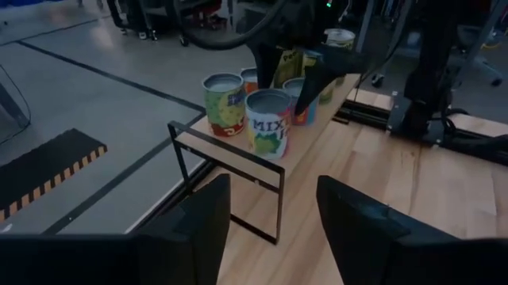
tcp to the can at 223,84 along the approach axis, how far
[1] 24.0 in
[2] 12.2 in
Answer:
2
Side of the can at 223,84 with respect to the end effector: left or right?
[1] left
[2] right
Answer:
1
